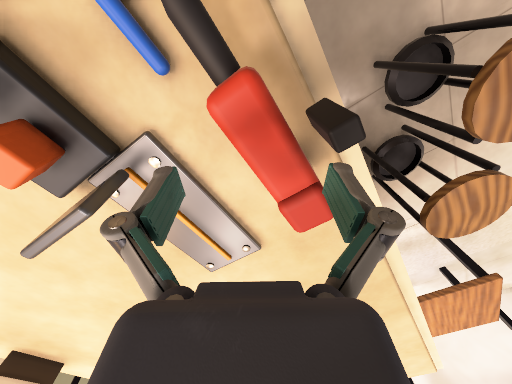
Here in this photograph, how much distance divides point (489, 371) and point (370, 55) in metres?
3.435

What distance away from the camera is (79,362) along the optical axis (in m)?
0.709

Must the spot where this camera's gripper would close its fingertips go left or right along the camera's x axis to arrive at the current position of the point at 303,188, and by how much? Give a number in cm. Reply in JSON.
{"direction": "right", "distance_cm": 4.8}

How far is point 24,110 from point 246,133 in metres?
0.256

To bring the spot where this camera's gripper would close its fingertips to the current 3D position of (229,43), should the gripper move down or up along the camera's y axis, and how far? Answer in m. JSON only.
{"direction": "up", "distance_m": 0.153}

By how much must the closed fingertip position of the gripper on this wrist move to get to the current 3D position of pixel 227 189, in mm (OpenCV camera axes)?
(-44, 5, 189)

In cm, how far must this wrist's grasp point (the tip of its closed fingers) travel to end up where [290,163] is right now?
5.8

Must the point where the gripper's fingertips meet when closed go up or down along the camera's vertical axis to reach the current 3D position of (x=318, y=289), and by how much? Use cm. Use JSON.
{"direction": "down", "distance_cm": 4.1}

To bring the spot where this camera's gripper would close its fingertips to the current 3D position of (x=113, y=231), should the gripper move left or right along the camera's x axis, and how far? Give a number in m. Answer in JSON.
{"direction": "left", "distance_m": 0.060}

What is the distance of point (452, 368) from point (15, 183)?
151.47 inches

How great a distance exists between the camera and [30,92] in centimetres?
21.2

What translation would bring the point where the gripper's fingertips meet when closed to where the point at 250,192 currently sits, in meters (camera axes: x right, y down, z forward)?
(-0.007, 0.010, 0.194)

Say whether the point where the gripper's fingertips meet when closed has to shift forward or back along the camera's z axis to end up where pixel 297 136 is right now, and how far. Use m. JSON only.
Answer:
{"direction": "forward", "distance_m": 0.144}

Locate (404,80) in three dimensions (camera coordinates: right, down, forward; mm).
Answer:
(793, -595, 1076)

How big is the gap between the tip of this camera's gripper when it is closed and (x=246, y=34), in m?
0.178

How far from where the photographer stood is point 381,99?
1.200 m

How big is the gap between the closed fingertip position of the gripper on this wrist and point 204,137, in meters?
0.169

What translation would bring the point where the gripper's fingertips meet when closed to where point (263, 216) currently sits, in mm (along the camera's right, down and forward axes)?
(15, 53, 224)

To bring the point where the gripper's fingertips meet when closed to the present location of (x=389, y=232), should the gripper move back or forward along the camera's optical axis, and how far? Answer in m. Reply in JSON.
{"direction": "back", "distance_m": 0.050}

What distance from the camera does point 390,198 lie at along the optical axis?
64.02 inches
